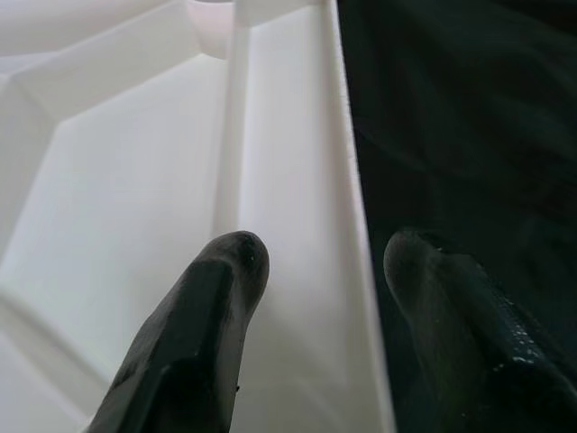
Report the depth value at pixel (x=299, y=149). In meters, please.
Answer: 0.164 meters
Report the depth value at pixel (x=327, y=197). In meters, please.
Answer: 0.149 meters
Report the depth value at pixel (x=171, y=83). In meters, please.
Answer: 0.213 meters
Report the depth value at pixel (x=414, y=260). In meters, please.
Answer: 0.076 meters
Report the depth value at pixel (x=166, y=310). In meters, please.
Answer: 0.066 meters
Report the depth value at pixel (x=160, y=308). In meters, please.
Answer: 0.068 meters
